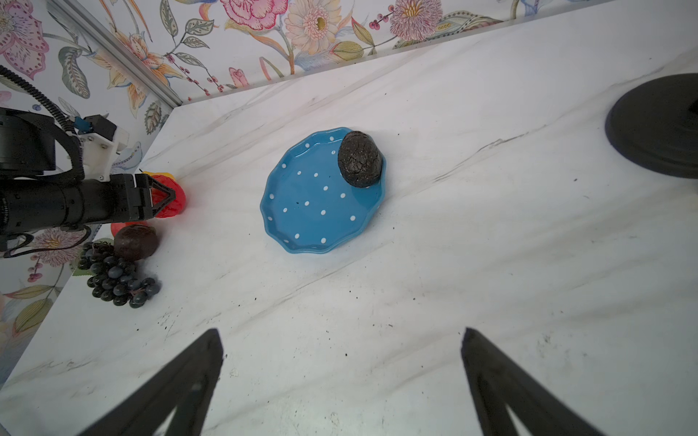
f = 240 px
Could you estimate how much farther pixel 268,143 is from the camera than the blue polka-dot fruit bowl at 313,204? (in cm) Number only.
12.1
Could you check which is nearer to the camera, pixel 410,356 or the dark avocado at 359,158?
pixel 410,356
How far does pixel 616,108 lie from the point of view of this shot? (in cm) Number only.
26.4
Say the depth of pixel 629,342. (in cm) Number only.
19.4
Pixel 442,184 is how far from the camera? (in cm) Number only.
31.0
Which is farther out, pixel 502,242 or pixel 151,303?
pixel 151,303
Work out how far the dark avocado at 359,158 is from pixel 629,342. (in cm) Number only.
28.0
